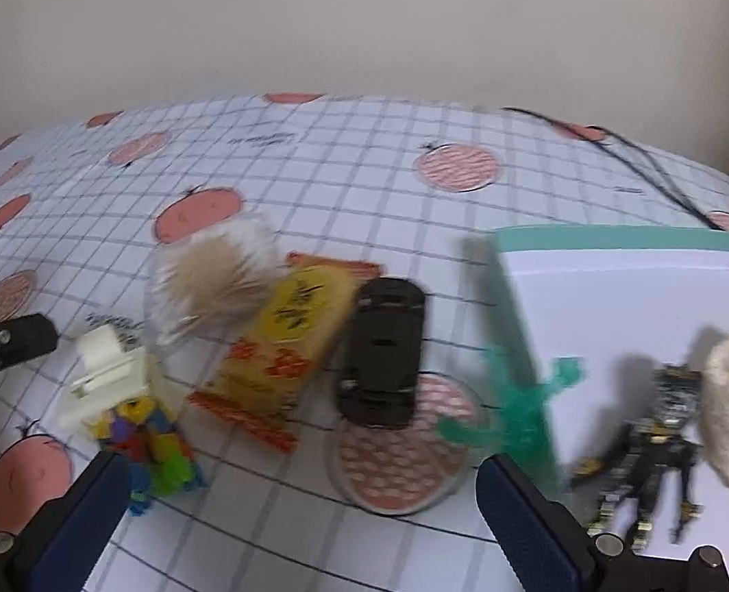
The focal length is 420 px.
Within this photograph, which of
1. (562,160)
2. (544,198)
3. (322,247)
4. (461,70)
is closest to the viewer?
(322,247)

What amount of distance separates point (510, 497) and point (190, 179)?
1.095 feet

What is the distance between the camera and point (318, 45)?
0.404m

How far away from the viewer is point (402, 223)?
10.46 inches

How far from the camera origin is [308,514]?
0.153 m

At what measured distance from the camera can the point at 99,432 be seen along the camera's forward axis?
14.5 cm

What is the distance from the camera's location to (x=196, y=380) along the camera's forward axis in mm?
197

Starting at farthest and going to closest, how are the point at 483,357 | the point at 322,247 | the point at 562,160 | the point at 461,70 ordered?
the point at 461,70 > the point at 562,160 > the point at 322,247 > the point at 483,357

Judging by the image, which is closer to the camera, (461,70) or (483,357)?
(483,357)

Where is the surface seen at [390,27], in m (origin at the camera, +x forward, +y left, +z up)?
(0.373, -0.038, 0.278)

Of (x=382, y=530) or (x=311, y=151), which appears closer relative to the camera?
(x=382, y=530)

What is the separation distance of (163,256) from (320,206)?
11.0cm

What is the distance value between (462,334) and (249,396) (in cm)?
10.8

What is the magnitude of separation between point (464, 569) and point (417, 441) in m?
0.059

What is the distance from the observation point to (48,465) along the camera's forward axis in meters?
0.162

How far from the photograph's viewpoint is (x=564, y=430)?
0.550 ft

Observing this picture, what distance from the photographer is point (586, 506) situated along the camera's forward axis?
0.466 feet

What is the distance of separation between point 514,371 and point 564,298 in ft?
0.205

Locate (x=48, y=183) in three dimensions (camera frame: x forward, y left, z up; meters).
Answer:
(0.373, 0.354, 0.140)

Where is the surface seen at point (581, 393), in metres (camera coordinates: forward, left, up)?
(0.179, -0.105, -0.043)

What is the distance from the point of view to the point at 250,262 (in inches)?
8.30

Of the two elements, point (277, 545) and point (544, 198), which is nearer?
point (277, 545)

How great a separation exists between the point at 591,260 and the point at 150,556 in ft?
0.905
